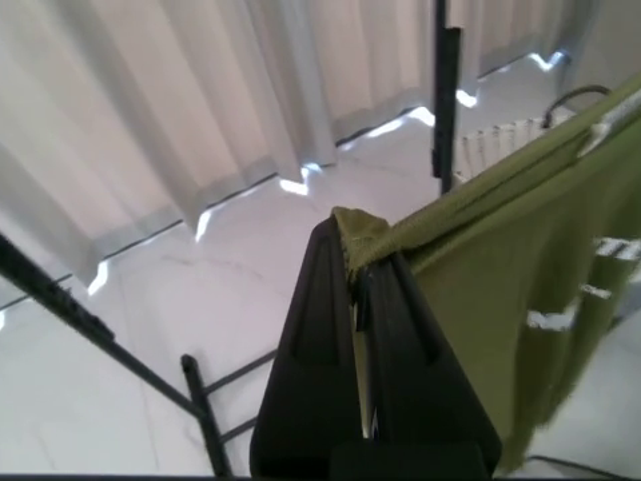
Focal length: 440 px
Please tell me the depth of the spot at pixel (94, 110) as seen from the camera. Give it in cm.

Its depth is about 121.2 centimetres.

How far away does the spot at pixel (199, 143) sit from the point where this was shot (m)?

1.446 metres from the camera.

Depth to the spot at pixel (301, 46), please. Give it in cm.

The depth is 130.3 centimetres.

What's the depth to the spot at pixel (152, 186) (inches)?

57.5 inches or so.

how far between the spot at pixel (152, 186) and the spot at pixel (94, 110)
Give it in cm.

Best guess: 32.1 centimetres.

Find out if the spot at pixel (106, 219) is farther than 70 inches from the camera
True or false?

False

